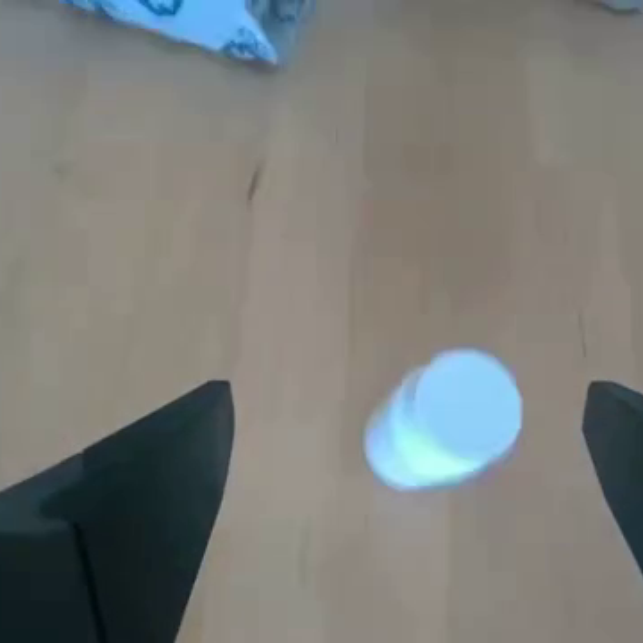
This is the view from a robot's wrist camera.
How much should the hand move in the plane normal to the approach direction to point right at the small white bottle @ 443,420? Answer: right: 20 millimetres and down: 35 millimetres
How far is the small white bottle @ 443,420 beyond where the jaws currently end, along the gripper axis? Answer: 61 millimetres
